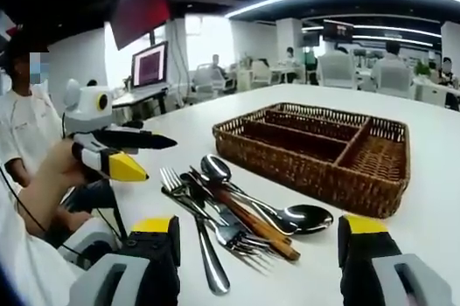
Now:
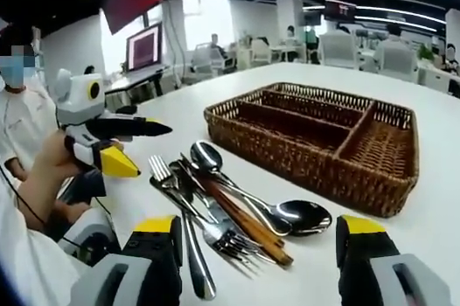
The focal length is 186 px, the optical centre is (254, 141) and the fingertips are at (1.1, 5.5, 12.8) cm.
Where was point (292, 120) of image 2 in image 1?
[294, 136]
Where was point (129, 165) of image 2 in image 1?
[138, 169]
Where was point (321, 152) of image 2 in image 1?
[321, 162]
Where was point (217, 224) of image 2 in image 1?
[228, 226]
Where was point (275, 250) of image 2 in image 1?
[284, 246]
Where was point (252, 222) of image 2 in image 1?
[261, 224]
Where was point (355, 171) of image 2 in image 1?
[352, 177]
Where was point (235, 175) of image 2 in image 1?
[243, 184]
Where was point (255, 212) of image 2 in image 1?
[264, 216]
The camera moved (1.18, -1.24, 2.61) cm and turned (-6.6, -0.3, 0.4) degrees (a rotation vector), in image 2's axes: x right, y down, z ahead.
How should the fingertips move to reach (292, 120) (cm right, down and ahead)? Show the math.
In image 1: (294, 136)
Lens distortion: small
With the camera's turn undone = (294, 136) rotated by (6.6, 0.3, -0.4) degrees = (295, 114)
Parallax in y = 114 − 120 = -6 px, too small to triangulate
Depth by eye ≈ 30.5 cm
Right of the camera ≈ 6.3 cm
Down from the camera ≈ -3.6 cm
Offset = (right, down, depth) − fingertips = (6.3, -3.6, 30.5) − (1.1, 5.5, 12.8) = (5.2, -9.1, 17.7) cm
Between the fingers? no
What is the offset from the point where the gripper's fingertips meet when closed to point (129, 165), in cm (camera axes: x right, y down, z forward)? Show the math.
In image 1: (138, 169)
Lens distortion: too large to triangulate
Depth by eye ≈ 15.3 cm
Right of the camera ≈ -12.4 cm
Down from the camera ≈ 2.4 cm
Offset = (right, down, depth) − fingertips = (-12.4, 2.4, 15.3) − (1.1, 5.5, 12.8) = (-13.5, -3.1, 2.5) cm
Between the fingers? no
